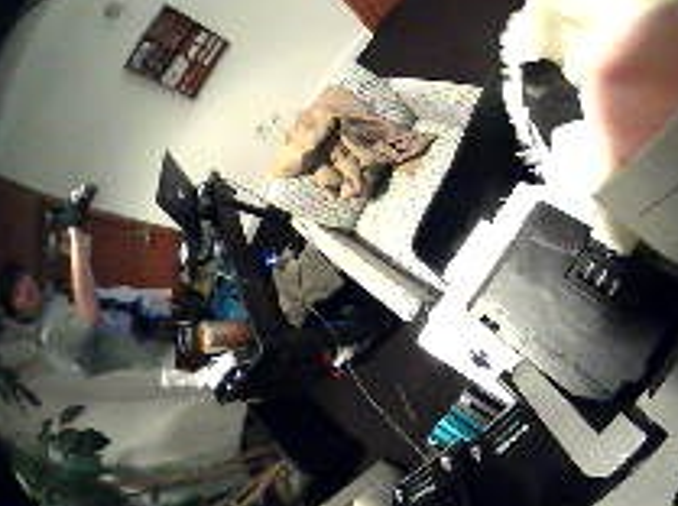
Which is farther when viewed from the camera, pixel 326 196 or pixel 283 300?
pixel 283 300

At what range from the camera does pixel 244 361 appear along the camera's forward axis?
0.680 meters

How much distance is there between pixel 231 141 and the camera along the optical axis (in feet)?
6.635

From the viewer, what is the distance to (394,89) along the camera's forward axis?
885 mm

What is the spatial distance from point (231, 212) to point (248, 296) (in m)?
0.487

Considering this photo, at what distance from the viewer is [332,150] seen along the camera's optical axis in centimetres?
82.7

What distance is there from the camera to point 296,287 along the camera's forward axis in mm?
1357

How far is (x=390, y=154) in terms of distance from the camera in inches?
34.79

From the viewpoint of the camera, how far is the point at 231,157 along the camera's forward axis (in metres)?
2.093

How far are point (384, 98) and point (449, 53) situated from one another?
1246mm

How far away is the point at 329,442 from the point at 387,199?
4.674 ft

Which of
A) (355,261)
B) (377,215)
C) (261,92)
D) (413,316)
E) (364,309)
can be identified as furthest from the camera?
(261,92)

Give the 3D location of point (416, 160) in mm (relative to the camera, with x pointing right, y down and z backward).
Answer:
(299, -374, -906)

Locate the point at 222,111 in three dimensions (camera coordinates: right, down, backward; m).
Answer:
(-1.041, -1.151, -1.846)

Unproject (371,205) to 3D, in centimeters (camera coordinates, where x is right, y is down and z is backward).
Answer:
(13.4, -20.2, -103.6)

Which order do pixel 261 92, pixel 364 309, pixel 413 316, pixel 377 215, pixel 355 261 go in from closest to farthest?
1. pixel 413 316
2. pixel 355 261
3. pixel 377 215
4. pixel 364 309
5. pixel 261 92

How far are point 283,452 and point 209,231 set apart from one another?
3.710 feet

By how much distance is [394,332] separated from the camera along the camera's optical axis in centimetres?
127.4

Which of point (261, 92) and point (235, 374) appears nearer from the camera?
point (235, 374)

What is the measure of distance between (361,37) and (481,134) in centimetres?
285.9

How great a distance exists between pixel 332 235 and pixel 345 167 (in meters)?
0.275

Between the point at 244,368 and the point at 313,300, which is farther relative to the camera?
the point at 313,300

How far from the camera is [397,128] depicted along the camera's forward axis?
918 millimetres
